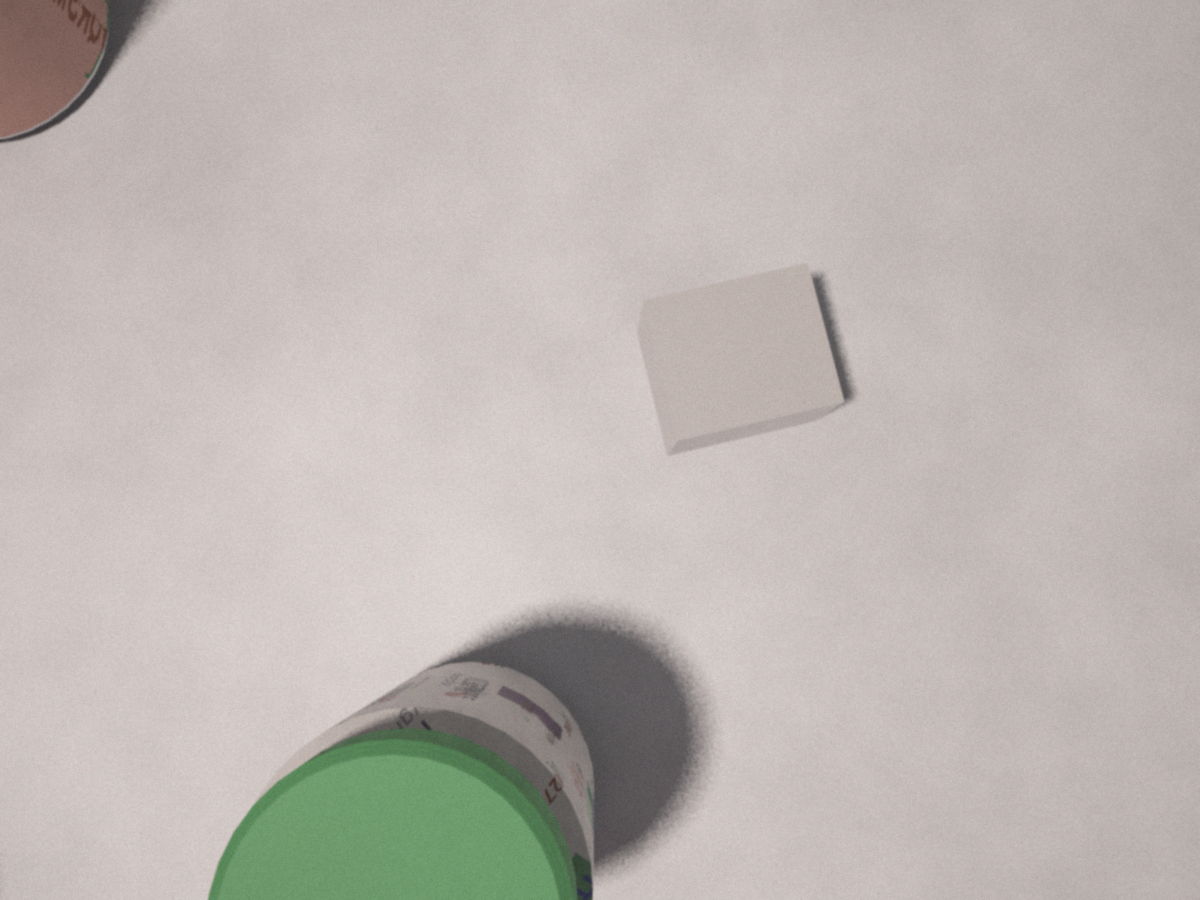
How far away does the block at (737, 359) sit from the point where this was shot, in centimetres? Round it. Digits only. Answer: 24
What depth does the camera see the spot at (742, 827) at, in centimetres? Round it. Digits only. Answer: 26
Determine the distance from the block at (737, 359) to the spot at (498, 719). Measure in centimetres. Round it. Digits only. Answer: 10
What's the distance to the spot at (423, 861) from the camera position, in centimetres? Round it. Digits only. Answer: 16
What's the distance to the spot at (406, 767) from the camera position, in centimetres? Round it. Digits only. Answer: 16
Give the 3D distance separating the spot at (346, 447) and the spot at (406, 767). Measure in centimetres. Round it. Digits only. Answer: 13
